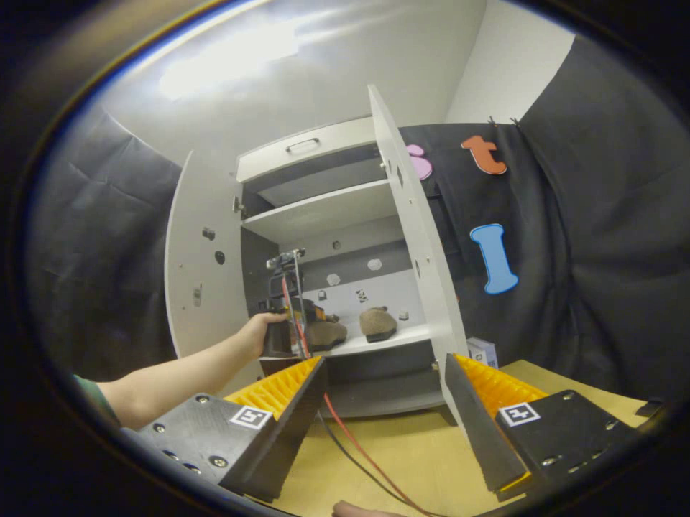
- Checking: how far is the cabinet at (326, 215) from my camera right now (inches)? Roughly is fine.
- Roughly 30 in
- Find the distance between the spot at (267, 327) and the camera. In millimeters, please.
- Roughly 390 mm
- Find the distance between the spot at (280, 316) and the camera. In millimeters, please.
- Roughly 414 mm
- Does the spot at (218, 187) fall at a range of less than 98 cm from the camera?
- Yes
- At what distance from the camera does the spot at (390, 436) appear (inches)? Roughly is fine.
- Roughly 17 in
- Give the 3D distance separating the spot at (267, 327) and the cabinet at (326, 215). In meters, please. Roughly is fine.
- Roughly 0.49 m
